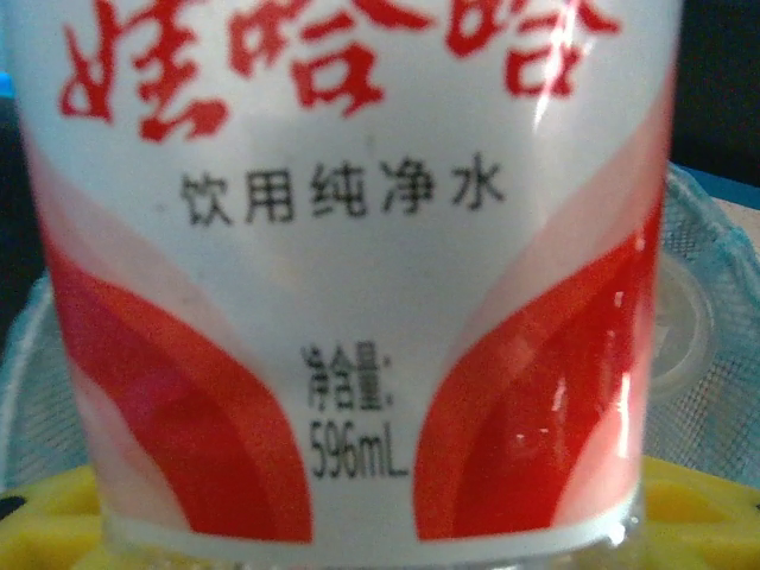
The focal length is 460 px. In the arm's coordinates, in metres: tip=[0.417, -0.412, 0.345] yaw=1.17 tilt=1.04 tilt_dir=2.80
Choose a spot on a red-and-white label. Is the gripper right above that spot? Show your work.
Red-and-white label: at (349, 230)
Where the gripper would land: (386, 454)
Error right in the image ≈ 0.002 m
Error up in the image ≈ 0.011 m
Image right, in the arm's axes = (cos(yaw), sin(yaw)) = (cos(1.17), sin(1.17)) = (0.390, 0.921)
Image up, in the arm's axes = (-sin(yaw), cos(yaw)) = (-0.921, 0.390)
Move = error right * image right + error up * image up = 0.002 * (0.390, 0.921) + 0.011 * (-0.921, 0.390) = (-0.009, 0.006) m
Target = tip + move = (0.417, -0.412) + (-0.009, 0.006) = (0.408, -0.406) m
Length of the move = sqrt((-0.009)^2 + 0.006^2) = 0.011 m
Lined up (within 0.02 m)? 0.011 < 0.02, so yes
